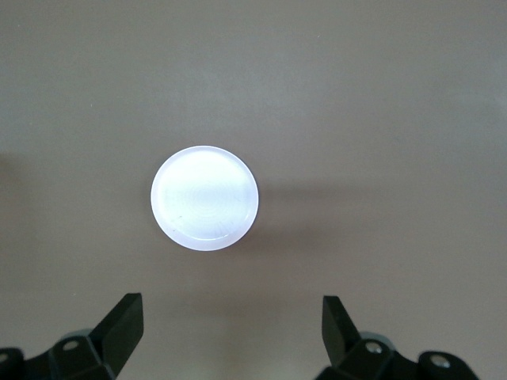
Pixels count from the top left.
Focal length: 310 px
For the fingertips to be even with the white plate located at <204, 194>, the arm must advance 39 centimetres.
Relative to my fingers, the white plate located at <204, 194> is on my left.
